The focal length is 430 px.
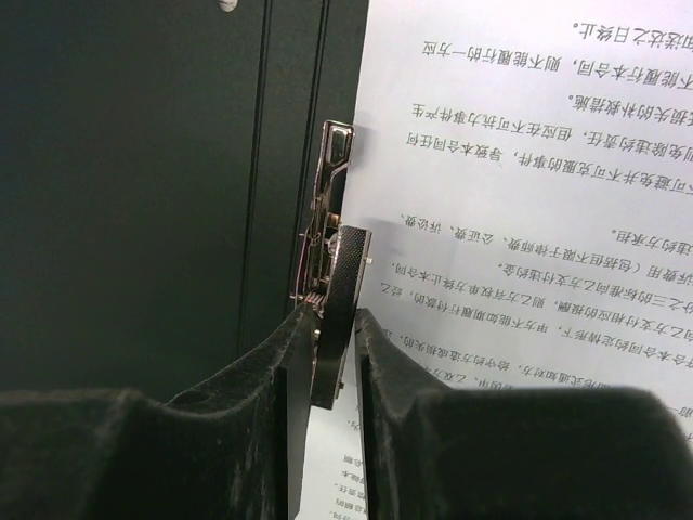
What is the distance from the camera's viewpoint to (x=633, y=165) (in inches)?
4.81

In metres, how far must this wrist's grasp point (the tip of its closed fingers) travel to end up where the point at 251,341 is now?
0.052

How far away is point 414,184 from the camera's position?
5.51 inches

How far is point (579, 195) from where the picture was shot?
0.128m

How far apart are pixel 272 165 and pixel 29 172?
4.73 inches

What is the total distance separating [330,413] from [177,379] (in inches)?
3.10

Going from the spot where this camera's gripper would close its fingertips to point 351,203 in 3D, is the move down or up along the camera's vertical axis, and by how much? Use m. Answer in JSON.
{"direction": "up", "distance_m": 0.040}

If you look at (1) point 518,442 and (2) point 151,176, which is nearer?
(1) point 518,442

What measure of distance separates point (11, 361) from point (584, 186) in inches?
11.48

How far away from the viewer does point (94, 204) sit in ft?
0.601

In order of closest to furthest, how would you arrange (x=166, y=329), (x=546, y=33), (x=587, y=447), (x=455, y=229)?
(x=587, y=447) < (x=546, y=33) < (x=455, y=229) < (x=166, y=329)

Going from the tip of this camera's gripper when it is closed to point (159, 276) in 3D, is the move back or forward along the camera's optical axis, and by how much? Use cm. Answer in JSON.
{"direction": "forward", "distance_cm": 3.6}

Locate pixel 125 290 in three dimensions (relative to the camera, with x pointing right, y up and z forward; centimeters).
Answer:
(-10.3, -1.3, 19.4)

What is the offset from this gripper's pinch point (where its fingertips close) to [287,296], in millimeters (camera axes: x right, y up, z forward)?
(-19, 6, 21)

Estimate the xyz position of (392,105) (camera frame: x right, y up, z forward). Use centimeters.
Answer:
(1.4, 5.0, 13.5)

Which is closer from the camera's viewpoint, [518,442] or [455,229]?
[518,442]

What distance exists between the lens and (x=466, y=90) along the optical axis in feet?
0.418

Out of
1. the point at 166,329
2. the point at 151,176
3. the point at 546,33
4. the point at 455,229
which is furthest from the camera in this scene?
the point at 166,329

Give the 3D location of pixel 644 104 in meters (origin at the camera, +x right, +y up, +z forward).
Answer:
(0.082, 0.044, 0.117)

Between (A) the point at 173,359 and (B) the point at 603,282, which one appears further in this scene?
(A) the point at 173,359

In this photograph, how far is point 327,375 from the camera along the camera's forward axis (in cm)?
14.5

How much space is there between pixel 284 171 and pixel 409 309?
2.67 inches

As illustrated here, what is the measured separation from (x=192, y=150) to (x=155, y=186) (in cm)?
2.4

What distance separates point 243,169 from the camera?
0.159 metres

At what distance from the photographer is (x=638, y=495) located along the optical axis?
2.8 cm

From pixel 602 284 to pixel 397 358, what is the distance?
80 millimetres

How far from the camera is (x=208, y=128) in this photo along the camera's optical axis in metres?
0.157
